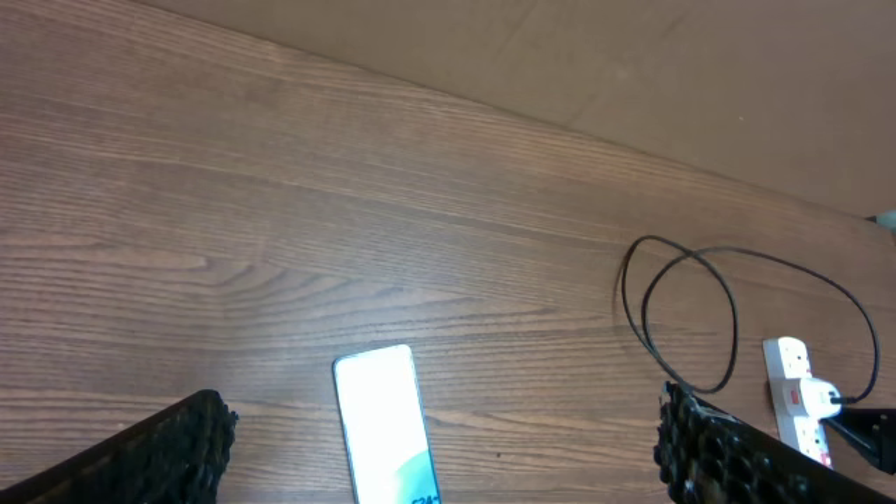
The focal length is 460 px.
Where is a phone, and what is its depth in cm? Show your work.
Position in the image: (378, 391)
Edges: (345, 438), (425, 423)
Size in pixels = sqrt((425 - 345)**2 + (438 - 423)**2) = 81 px
Actual size ~ 7.5 cm
Distance from the camera = focal length * actual size / size in pixels = 460 * 7.5 / 81 = 42.6 cm
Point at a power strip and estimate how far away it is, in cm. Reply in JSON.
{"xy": [801, 431], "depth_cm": 59.7}
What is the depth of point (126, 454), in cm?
6.7
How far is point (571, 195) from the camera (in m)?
0.596
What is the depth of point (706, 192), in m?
0.698
